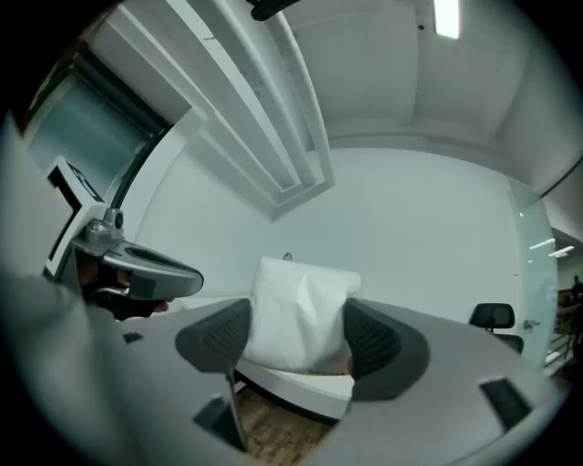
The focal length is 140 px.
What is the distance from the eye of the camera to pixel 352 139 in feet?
5.003

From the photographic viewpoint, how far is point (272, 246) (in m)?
1.222

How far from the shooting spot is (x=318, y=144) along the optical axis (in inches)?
33.41

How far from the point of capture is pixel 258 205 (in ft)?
3.740

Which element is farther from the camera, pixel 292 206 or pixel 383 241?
pixel 292 206

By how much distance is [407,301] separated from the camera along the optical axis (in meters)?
0.674

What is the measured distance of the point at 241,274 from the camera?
3.326 ft

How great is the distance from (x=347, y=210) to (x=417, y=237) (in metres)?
0.564

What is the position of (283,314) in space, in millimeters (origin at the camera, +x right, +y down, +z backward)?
(-7, 58, -87)

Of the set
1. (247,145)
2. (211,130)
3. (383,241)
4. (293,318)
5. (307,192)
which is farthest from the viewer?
(307,192)

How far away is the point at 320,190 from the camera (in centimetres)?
124.2

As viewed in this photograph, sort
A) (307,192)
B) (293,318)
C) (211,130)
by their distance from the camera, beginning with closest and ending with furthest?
1. (293,318)
2. (211,130)
3. (307,192)

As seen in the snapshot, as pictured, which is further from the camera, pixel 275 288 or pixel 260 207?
pixel 260 207

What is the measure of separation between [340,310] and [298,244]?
3.429 ft

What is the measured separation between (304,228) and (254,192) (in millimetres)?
517

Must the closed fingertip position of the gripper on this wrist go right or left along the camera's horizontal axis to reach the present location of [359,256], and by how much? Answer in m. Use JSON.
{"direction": "right", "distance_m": 0.466}

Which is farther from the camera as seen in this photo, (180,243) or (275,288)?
(180,243)

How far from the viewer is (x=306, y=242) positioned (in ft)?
3.630

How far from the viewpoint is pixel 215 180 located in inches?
30.14

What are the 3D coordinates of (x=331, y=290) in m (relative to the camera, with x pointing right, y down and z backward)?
(0.027, 0.043, -0.092)

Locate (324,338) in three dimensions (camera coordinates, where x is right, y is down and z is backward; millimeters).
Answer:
(20, 70, -76)

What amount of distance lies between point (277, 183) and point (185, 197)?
0.909 metres

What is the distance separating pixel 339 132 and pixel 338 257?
1.742 metres

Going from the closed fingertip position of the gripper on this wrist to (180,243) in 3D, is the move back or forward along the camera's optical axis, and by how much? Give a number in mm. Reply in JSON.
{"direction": "forward", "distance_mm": 502}

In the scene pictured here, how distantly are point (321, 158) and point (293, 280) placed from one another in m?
1.070

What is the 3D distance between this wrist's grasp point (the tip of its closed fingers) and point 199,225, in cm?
80.5

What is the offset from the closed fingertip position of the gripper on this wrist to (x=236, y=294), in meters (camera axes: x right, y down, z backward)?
(-0.437, 0.432, -0.855)
